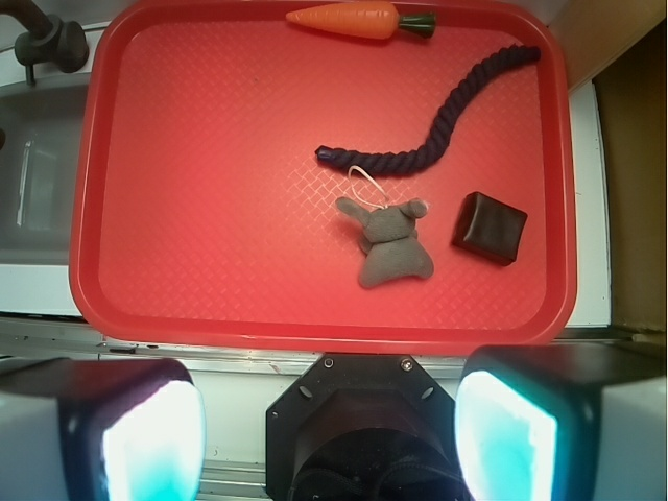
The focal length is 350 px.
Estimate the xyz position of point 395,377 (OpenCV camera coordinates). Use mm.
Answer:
(60, 94, 264)

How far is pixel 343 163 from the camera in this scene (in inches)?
11.19

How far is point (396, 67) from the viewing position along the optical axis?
0.962 feet

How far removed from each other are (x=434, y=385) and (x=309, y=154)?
0.694ft

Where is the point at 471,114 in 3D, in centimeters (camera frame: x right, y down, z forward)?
(13.3, -12.2, 29.0)

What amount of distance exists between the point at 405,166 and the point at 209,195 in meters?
0.17

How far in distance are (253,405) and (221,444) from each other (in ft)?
0.14

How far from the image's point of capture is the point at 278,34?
29.8 cm

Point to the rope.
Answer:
[438, 135]

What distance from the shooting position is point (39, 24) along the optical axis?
0.26 m

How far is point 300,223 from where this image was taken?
28.8 cm

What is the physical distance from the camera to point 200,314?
0.29 meters

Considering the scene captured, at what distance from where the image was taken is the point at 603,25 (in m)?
0.22

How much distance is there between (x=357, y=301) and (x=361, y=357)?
4.5 centimetres

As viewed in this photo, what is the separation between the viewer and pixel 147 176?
0.29 metres
